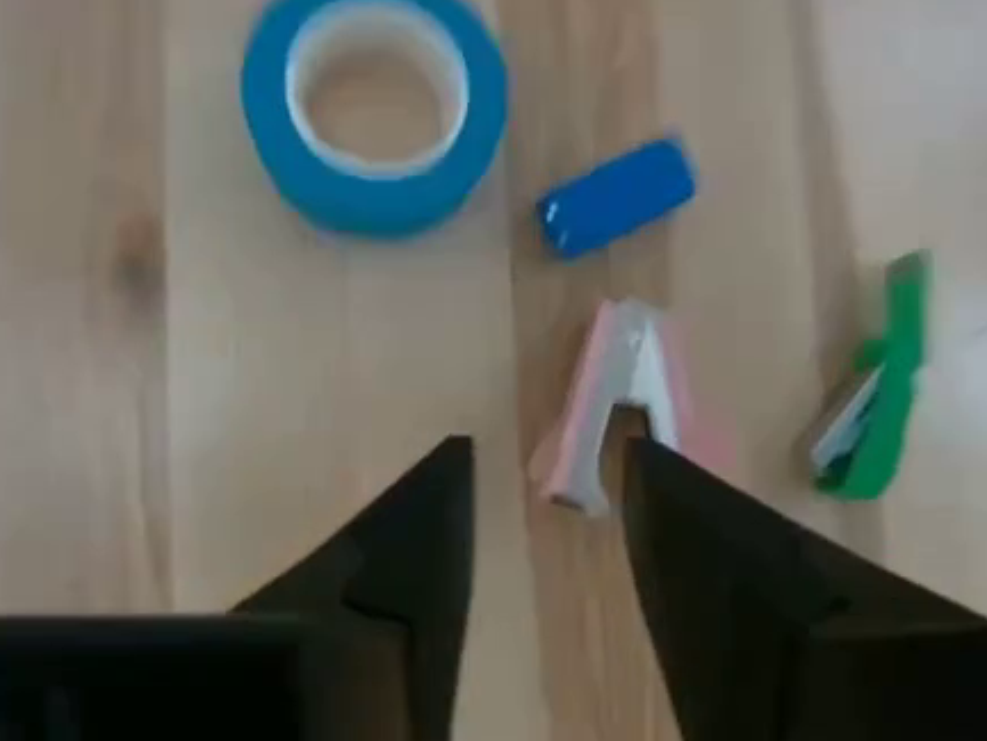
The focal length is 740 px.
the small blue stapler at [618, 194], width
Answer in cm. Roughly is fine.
2 centimeters.
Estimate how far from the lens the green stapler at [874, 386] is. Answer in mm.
201 millimeters.
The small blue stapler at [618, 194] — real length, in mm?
41 millimeters.
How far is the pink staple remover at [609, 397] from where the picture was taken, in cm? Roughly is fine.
19 centimeters.
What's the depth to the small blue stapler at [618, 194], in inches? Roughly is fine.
7 inches.
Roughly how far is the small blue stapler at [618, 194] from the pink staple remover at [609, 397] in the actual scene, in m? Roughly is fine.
0.05 meters.
